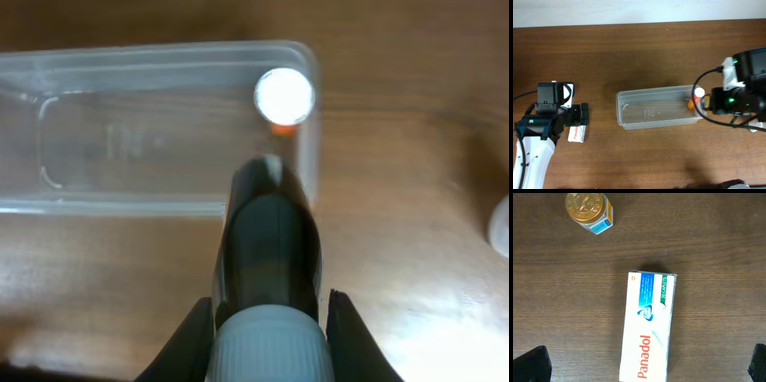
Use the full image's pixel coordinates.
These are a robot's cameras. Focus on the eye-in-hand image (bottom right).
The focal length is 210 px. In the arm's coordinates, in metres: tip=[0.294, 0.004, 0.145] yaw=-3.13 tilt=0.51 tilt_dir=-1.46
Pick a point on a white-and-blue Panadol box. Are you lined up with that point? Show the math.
White-and-blue Panadol box: pixel (648, 329)
Spot straight below the gripper: (658, 321)
Gap right in the picture ≈ -0.010 m
Gap up in the picture ≈ -0.009 m
Picture right, in the arm's axes = (cos(yaw), sin(yaw)) = (cos(-3.13), sin(-3.13)) = (-1.000, -0.012)
Picture up, in the arm's axes = (-sin(yaw), cos(yaw)) = (0.012, -1.000)
Move = gap right × picture right + gap up × picture up = -0.010 × (-1.000, -0.012) + (-0.009) × (0.012, -1.000) = (0.010, 0.009) m
Target = tip + move = (0.294, 0.004) + (0.010, 0.009) = (0.304, 0.013) m
Distance to move = √(0.010² + 0.009²) = 0.013 m
Lined up (within 0.02 m)? 0.013 < 0.02, so yes
